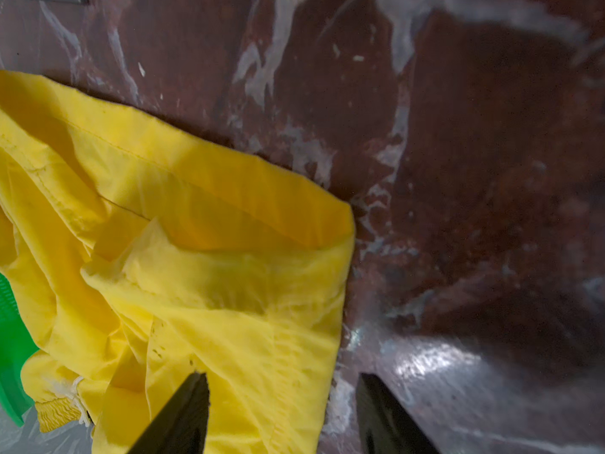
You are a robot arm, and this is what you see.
(1) Give the depth of point (103, 223) relative to the camera. Measure in mm.
Solution: Approx. 177 mm.
(2) Estimate the true distance between point (273, 69) and point (103, 223). Measure in mm.
Solution: Approx. 154 mm.
(3) depth from camera for point (273, 69)
Measure in mm.
Solution: Approx. 93 mm.
(4) Figure out whether point (445, 382) or point (601, 339) is nearer the camera.
Solution: Point (601, 339).
(5) At what distance from the camera does point (325, 289) appear? Measure in mm.
Solution: Approx. 100 mm.
(6) Depth reading at point (363, 254)? Measure in mm.
Solution: Approx. 100 mm.
(7) does point (343, 116) sit further than 60 mm away from the lens
Solution: Yes.
(8) Judging from the image, how far is point (601, 339) from point (363, 254)? Measure in mm.
Solution: Approx. 59 mm.
